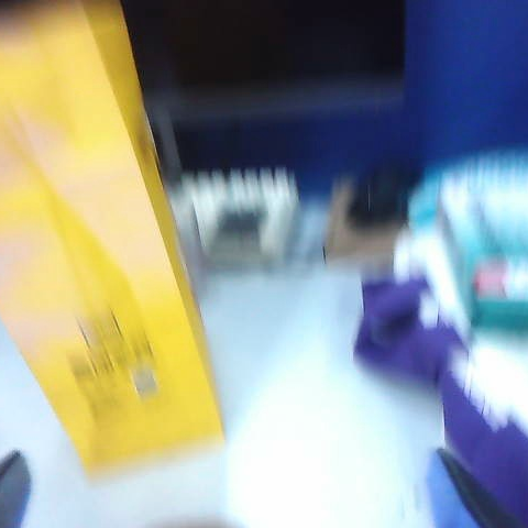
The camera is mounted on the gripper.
Question: How much more must the gripper move forward for its fingers to be level with the purple cloth located at 433,364? A rough figure will do.
Answer: 0.18 m

Question: How much more must the gripper move forward for its fingers to be level with the teal box located at 521,243? A rough figure will do.
Answer: 0.24 m

Question: How much more must the gripper move forward for its fingers to be level with the yellow paper bag located at 72,243? A rough figure will do.
Answer: 0.16 m

